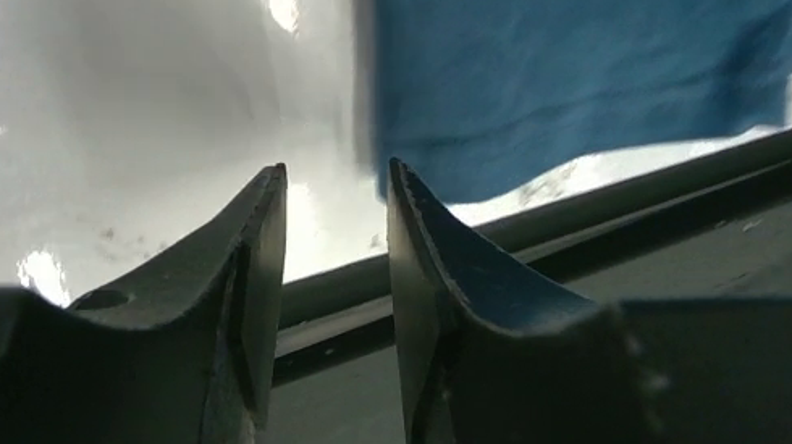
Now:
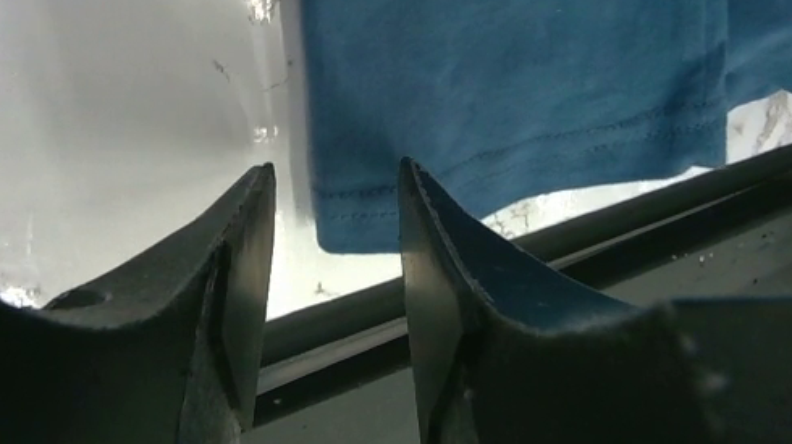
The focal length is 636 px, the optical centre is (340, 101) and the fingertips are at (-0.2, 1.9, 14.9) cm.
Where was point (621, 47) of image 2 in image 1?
[686, 4]
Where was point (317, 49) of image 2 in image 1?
out of view
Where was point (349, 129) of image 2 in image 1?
[414, 81]
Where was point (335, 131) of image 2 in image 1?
[400, 82]
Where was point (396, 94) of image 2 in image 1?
[460, 48]
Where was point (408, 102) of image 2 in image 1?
[471, 56]
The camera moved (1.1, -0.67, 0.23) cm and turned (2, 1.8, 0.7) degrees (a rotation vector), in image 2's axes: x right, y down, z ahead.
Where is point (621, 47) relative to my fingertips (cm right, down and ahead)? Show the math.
Same point in image 1: (686, 4)
Lens distortion: small
With the camera's turn undone = (686, 4) rotated by (-2, -1.8, -0.7) degrees = (658, 24)
Disparity in x = 658 - 621 = 37 px
Pixels from centre = 658 - 340 = 318 px
Depth = (focal length * move right - pixels from centre * move ahead) / disparity = (636 * 1.1 - 318 * 0.23) / 37 = (699.6 - 73.14) / 37 = 626.46 / 37 = 16.9 cm
Right of the camera = (x - centre x) * depth / focal length = (621 - 340) * 16.9 / 636 = 7.5 cm
Down from the camera = (y - centre y) * depth / focal length = (47 - 101) * 16.9 / 636 = -1.4 cm
From the fingertips = (right, down, depth) - fingertips = (7.5, -1.4, 16.9) - (-0.2, 1.9, 14.9) = (7.7, -3.3, 2.0) cm
Between the fingers? no
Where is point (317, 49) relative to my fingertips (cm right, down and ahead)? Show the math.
Same point in image 1: out of view, so can't triangulate
Depth ≈ 14.5 cm
Right of the camera = (x - centre x) * depth / focal length = (317 - 340) * 14.5 / 636 = -0.5 cm
Down from the camera = (y - centre y) * depth / focal length = (49 - 101) * 14.5 / 636 = -1.2 cm
From the fingertips = (right, down, depth) - fingertips = (-0.5, -1.2, 14.5) - (-0.2, 1.9, 14.9) = (-0.3, -3.1, -0.4) cm
Between the fingers? no
